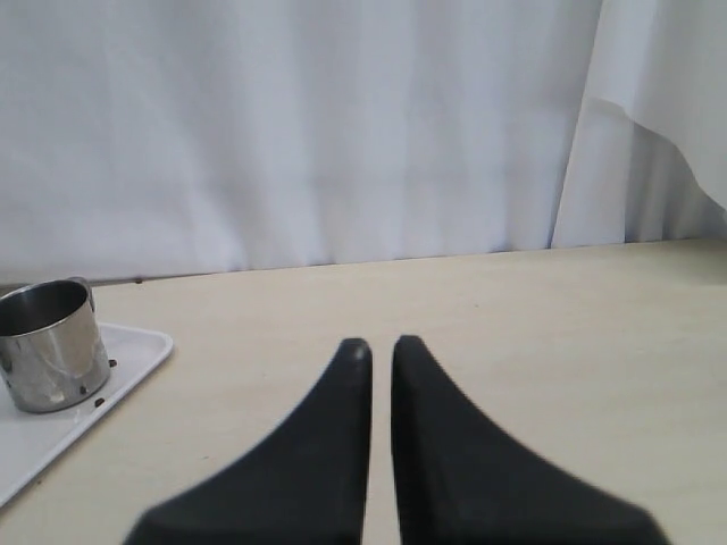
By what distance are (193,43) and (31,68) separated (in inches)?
6.86

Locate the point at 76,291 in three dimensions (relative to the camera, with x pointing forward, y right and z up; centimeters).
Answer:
(51.1, -25.8, -3.7)

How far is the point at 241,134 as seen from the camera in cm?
66.2

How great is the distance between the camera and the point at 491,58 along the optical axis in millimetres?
653

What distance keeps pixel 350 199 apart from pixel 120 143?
0.907ft

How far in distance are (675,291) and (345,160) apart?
41.5 cm

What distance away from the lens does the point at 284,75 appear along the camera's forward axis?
2.090 feet

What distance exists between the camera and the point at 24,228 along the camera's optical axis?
67.8 centimetres

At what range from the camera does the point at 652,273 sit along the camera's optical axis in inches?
27.60

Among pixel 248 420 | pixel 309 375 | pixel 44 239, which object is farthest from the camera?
pixel 44 239

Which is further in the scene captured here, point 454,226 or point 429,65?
point 454,226

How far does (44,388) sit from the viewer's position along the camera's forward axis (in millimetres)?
470

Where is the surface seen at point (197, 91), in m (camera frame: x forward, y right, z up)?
(0.636, -0.187, 0.180)

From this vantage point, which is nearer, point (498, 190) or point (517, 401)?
point (517, 401)

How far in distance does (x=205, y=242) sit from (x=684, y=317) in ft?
1.841

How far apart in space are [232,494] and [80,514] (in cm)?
39.4

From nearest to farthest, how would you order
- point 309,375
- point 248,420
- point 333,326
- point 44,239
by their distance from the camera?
point 248,420
point 309,375
point 333,326
point 44,239

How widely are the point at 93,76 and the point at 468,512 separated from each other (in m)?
0.674

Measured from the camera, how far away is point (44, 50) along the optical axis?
0.600 meters

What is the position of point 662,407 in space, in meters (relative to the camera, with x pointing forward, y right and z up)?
(0.465, 0.247, -0.129)

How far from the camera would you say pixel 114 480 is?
40.6 centimetres

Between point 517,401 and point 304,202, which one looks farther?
point 304,202

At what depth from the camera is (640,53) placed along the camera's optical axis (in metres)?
0.665
